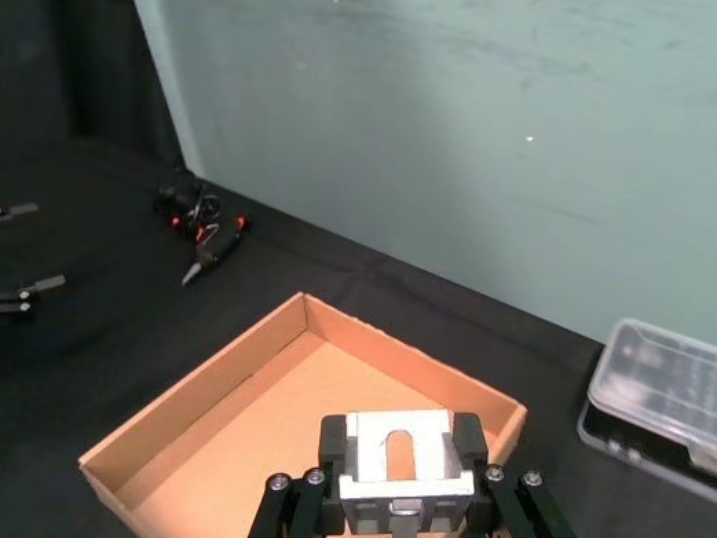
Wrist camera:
Of the pair the surface at (285, 99) and the surface at (604, 240), the one farther out is the surface at (285, 99).
From where the picture was taken, the surface at (516, 336) is about 47.0 cm away.
The picture puts the surface at (73, 346) at a depth of 46.8 cm.
In camera coordinates, the surface at (713, 420) has a depth of 33.8 cm.
The estimated depth of the surface at (562, 119) from the camera is 64.8 cm.
The estimated depth of the surface at (586, 222) from the camera is 69.9 cm.
